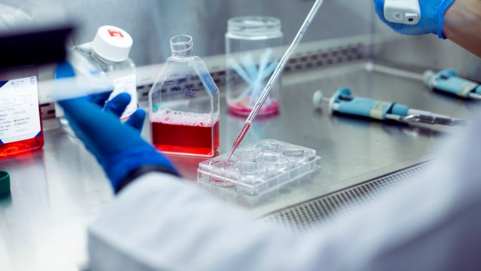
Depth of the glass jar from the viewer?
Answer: 1213 millimeters
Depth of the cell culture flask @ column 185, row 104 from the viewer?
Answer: 1041 millimeters
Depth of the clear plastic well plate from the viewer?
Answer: 928 millimeters
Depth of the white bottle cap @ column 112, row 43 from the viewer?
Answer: 990 millimeters
